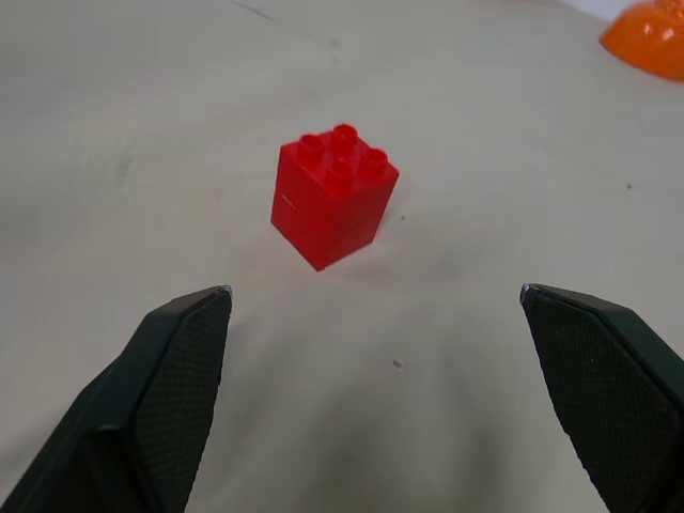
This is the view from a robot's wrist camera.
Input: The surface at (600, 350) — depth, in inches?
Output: 2.9 in
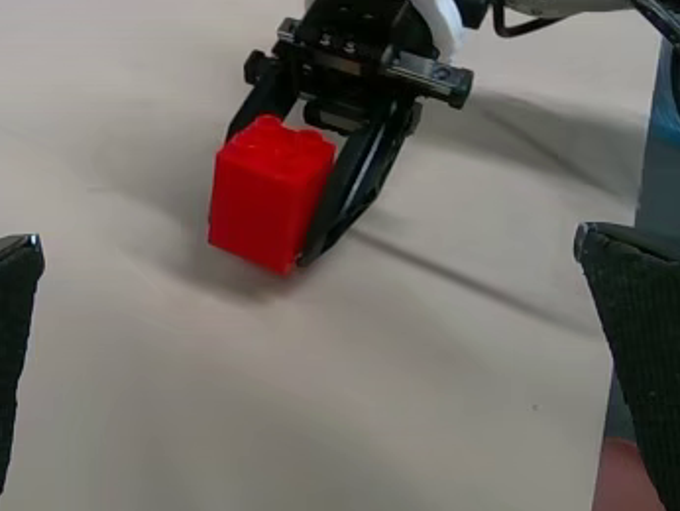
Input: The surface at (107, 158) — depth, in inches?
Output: 13.1 in
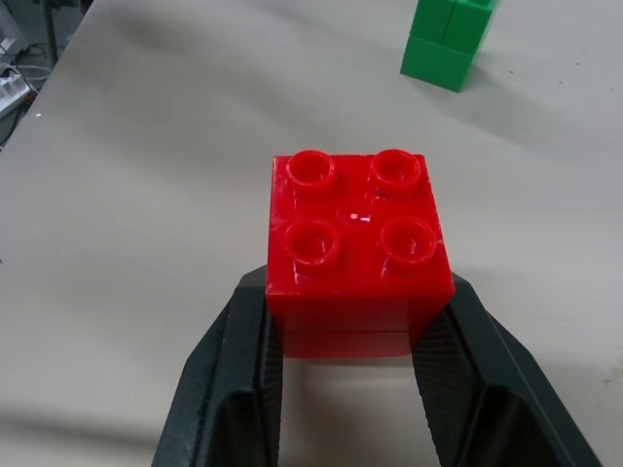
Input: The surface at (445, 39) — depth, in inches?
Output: 6.3 in
